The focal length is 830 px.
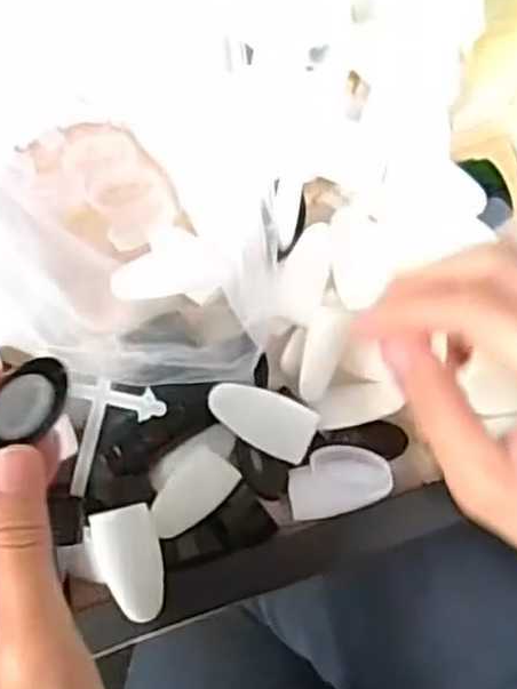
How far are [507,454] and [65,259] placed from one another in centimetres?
20.0

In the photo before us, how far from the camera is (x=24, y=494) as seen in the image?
0.24m

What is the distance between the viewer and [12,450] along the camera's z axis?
242 millimetres

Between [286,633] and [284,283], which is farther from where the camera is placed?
[286,633]

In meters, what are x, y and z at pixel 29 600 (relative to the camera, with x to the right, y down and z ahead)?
(-0.064, 0.072, 0.228)

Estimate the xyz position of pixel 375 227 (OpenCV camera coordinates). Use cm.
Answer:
(5.0, -4.9, 35.7)

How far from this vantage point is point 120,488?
355 millimetres

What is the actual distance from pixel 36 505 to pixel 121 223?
17.5 cm

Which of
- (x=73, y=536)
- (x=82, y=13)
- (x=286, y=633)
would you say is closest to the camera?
(x=73, y=536)

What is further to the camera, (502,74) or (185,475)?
(502,74)

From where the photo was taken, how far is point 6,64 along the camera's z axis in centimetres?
38.2

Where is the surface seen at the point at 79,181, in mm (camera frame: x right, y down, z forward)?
(-82, -74, 391)

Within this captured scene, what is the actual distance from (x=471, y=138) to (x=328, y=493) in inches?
7.15

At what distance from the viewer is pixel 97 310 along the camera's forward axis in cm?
36.2

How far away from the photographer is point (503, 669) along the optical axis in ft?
1.29

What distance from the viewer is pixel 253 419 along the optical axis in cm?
35.0

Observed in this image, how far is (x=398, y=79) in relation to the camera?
0.39 m

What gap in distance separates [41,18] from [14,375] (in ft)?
0.67

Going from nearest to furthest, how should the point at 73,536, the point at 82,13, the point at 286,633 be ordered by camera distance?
the point at 73,536, the point at 82,13, the point at 286,633

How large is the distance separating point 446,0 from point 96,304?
21.2 cm

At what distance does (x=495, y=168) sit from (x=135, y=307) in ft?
0.57

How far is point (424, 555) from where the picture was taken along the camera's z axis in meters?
0.40

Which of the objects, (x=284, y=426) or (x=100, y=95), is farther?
(x=100, y=95)
